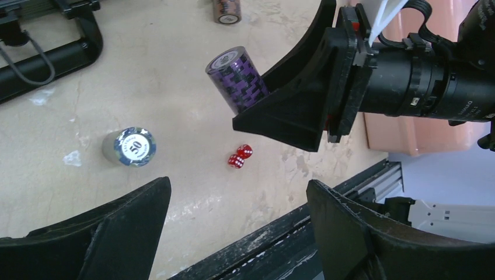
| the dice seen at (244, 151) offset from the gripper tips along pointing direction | 17.2 centimeters. |
